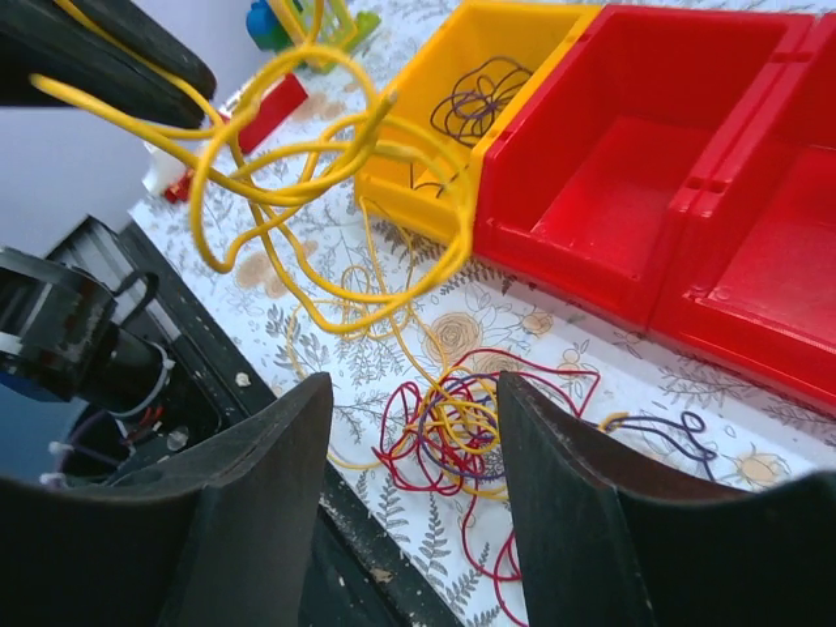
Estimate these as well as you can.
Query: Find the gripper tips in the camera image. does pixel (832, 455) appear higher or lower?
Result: Pixel (832, 455) is lower in the camera image.
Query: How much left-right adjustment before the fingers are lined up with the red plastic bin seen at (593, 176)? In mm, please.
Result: Just about 125 millimetres right.
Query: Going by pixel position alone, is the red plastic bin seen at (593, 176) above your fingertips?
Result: Yes.
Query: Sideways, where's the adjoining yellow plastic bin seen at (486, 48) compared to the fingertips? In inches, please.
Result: 2.1 inches right.
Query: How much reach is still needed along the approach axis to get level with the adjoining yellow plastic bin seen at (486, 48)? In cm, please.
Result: About 34.7 centimetres.
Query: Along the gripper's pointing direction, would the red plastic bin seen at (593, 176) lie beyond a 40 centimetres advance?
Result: No
